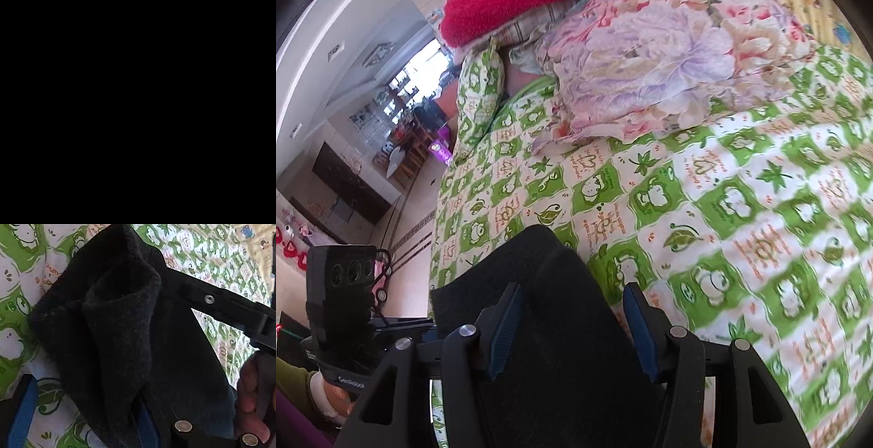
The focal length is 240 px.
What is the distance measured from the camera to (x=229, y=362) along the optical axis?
1.231 ft

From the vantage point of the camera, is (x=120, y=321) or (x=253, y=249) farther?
(x=253, y=249)

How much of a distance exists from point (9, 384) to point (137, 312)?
0.068 meters

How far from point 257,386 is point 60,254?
0.190 meters

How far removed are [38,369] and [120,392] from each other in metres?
0.046

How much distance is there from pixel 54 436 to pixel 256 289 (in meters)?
0.608

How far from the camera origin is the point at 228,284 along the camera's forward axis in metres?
0.471

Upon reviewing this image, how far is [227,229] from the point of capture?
0.520m

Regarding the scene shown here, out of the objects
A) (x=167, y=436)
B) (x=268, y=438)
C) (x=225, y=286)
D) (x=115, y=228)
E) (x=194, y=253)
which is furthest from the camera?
(x=225, y=286)

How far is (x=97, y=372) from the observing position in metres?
0.107

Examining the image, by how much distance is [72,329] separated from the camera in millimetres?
103

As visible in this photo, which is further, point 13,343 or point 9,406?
point 13,343

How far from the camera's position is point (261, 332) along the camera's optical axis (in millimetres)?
116

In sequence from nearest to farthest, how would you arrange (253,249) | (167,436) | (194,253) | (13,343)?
(167,436) → (13,343) → (194,253) → (253,249)

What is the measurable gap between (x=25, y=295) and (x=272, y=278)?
69.5 cm

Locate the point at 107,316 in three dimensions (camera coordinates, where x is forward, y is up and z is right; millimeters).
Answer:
(91, 8, -12)

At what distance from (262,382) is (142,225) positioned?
22.1 cm

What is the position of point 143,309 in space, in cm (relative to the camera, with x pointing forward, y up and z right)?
(9.6, 1.1, 0.2)

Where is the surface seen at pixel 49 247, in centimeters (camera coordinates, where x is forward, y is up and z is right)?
(13.8, 5.8, -5.6)

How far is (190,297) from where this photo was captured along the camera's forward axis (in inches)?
5.62

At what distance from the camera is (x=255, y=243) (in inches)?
22.17

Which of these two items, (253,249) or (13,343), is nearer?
(13,343)

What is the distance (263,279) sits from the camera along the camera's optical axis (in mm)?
614
